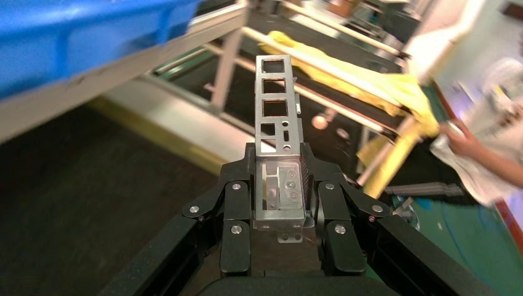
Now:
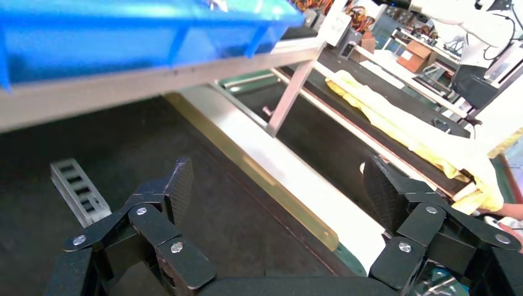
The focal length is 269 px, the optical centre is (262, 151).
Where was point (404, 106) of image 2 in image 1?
[340, 55]
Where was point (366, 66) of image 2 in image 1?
[297, 21]
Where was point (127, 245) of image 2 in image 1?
on the gripper
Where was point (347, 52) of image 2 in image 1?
[275, 10]
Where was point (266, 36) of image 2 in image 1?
[174, 18]
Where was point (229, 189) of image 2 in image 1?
[183, 184]
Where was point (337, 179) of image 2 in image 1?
hidden
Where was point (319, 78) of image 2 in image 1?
[253, 43]
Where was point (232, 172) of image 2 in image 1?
[182, 166]
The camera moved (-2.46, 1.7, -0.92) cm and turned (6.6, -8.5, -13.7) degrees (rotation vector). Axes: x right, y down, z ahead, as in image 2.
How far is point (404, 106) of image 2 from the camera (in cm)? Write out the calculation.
Match in image 1: (340, 55)
Lens distortion: small
With the camera's turn undone = (340, 55) rotated by (-6.6, 8.5, 13.7) degrees = (400, 110)
Disparity in x = 400 - 404 = -4 px, too small to triangulate
Depth ≈ 116.8 cm
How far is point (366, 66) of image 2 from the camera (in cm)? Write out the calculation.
Match in image 1: (297, 21)
Lens distortion: small
With the camera's turn undone = (297, 21) rotated by (-6.6, 8.5, 13.7) degrees = (362, 69)
Disparity in x = 362 - 366 = -4 px, too small to triangulate
Depth ≈ 139.9 cm
